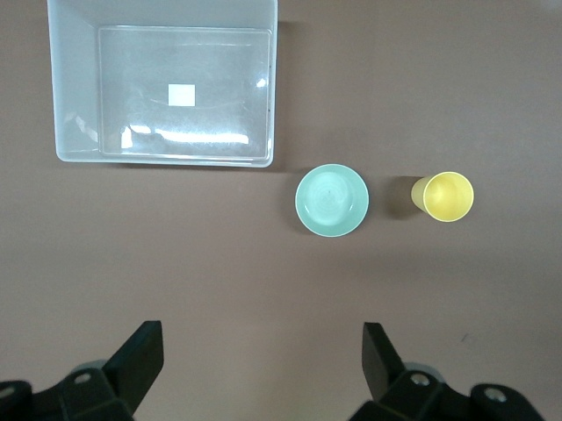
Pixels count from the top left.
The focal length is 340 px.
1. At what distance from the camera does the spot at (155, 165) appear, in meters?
Around 0.59 m.
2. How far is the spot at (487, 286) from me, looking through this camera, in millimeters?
Around 616 mm.
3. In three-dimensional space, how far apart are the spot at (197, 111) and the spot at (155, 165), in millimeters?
Around 118 mm.
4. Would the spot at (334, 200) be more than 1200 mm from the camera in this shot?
No.
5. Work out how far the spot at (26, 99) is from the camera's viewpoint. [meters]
Around 0.58 m.
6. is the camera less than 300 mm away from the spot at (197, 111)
No.
